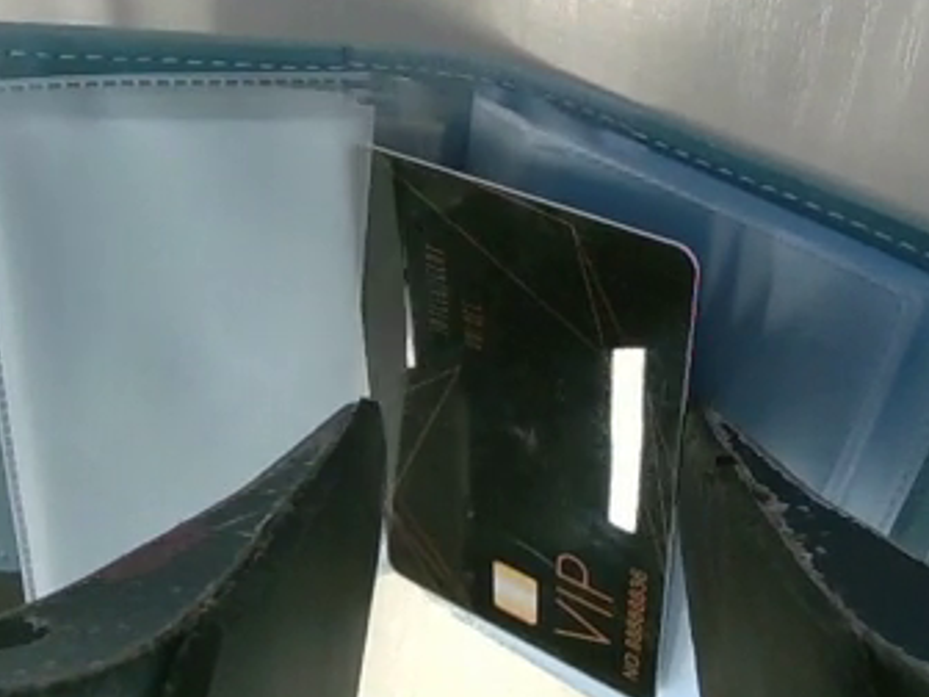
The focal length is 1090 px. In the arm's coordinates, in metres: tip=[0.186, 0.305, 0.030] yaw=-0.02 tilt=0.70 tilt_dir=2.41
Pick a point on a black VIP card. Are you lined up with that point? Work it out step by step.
Black VIP card: at (532, 515)
Spot straight below the gripper: (549, 408)
Offset right in the picture: about -0.003 m
Offset up in the picture: about -0.021 m
Picture right, in the arm's axes = (cos(yaw), sin(yaw)) = (cos(-0.02), sin(-0.02)) = (1.000, -0.020)
Picture up, in the arm's axes = (-sin(yaw), cos(yaw)) = (0.020, 1.000)
Move = offset right * picture right + offset up * picture up = -0.003 * (1.000, -0.020) + (-0.021) * (0.020, 1.000) = (-0.003, -0.021) m
Target = tip + move = (0.186, 0.305) + (-0.003, -0.021) = (0.183, 0.284) m
Distance to move = sqrt((-0.003)^2 + (-0.021)^2) = 0.021 m
Lined up (within 0.02 m)? 0.021 >= 0.02, so no
